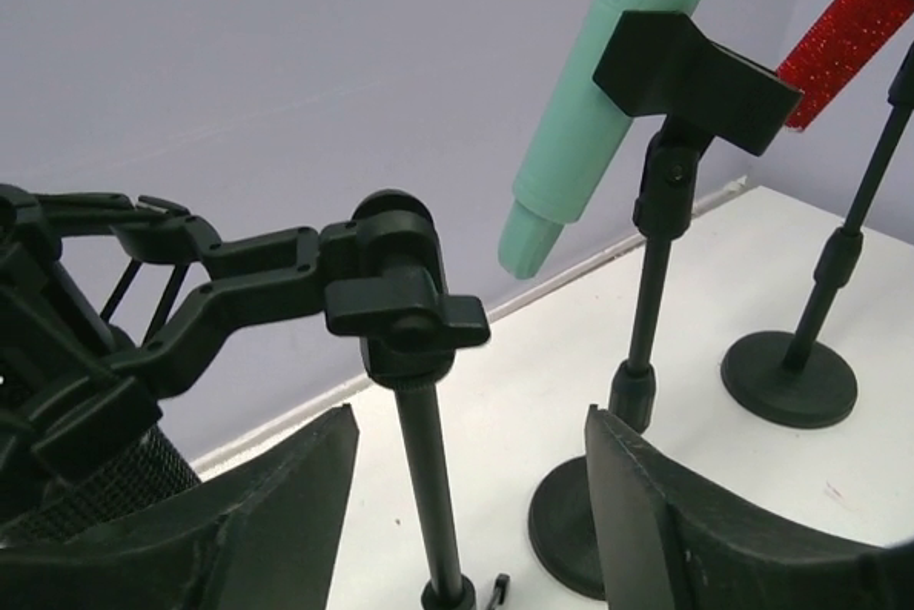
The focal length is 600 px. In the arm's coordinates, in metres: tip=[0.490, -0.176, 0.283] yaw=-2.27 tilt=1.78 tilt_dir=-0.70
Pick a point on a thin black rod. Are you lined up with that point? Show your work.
Thin black rod: at (656, 249)
Where the gripper would land, going straight down: (469, 425)
Gap right in the picture ≈ 0.077 m
Gap up in the picture ≈ 0.132 m
Picture right, in the arm's axes = (cos(yaw), sin(yaw)) = (cos(-2.27), sin(-2.27)) = (-0.644, -0.765)
Picture up, in the arm's axes = (-sin(yaw), cos(yaw)) = (0.765, -0.644)
Move = gap right × picture right + gap up × picture up = 0.077 × (-0.644, -0.765) + 0.132 × (0.765, -0.644) = (0.051, -0.144) m
Target = tip + move = (0.490, -0.176) + (0.051, -0.144) = (0.541, -0.320) m
Length of the move = √(0.051² + (-0.144)²) = 0.153 m
Lined up (within 0.02 m)? 0.153 ≥ 0.02, so no
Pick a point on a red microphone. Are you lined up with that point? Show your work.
Red microphone: at (871, 8)
Where the gripper would land, going straight down: (469, 425)
Gap right in the picture ≈ 0.215 m
Gap up in the picture ≈ 0.270 m
Picture right, in the arm's axes = (cos(yaw), sin(yaw)) = (cos(-2.27), sin(-2.27)) = (-0.644, -0.765)
Picture up, in the arm's axes = (-sin(yaw), cos(yaw)) = (0.765, -0.644)
Move = gap right × picture right + gap up × picture up = 0.215 × (-0.644, -0.765) + 0.270 × (0.765, -0.644) = (0.068, -0.338) m
Target = tip + move = (0.490, -0.176) + (0.068, -0.338) = (0.558, -0.514) m
Length of the move = √(0.068² + (-0.338)²) = 0.345 m
Lined up (within 0.02 m)? 0.345 ≥ 0.02, so no
